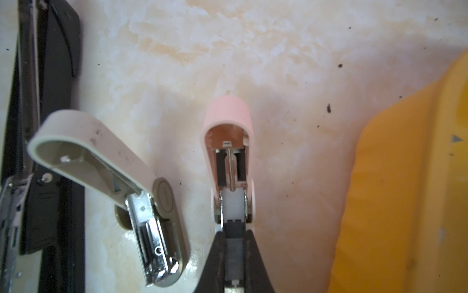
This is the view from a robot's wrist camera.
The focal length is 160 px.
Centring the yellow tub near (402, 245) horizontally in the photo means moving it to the left.
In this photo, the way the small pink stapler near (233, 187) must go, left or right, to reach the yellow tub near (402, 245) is right.
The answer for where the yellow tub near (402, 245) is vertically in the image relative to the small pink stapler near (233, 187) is down.
